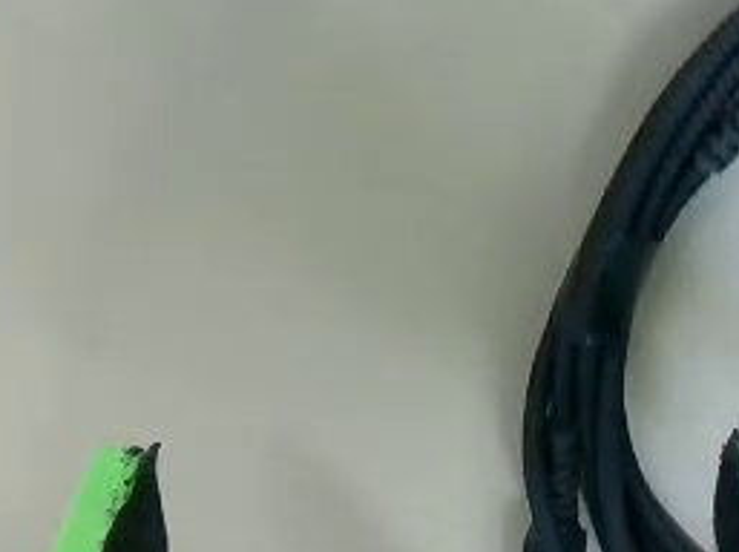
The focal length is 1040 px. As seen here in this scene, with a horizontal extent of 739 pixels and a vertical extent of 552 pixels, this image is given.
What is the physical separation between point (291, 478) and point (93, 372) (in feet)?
0.14

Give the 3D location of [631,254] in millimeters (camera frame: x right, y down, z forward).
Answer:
(42, -3, 162)

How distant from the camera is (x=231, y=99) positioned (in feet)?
0.57

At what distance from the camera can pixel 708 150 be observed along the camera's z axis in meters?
0.16

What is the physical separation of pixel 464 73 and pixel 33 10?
0.08 metres

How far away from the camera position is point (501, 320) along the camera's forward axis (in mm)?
183

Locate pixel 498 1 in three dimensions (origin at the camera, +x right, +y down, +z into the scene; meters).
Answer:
(0.021, -0.045, 0.166)

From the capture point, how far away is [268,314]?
185mm

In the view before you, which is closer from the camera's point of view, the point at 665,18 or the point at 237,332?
the point at 665,18

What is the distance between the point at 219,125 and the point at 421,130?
3.4cm

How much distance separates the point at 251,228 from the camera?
181 millimetres

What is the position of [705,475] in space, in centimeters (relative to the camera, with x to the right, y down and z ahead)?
(6.3, 3.9, 18.9)

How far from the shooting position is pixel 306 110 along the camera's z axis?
0.17 m

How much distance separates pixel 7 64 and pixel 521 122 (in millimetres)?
91

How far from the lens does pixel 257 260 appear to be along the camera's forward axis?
18.3cm

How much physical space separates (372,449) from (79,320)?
59 millimetres

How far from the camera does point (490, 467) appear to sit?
0.19 m

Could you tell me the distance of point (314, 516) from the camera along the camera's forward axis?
7.80 inches
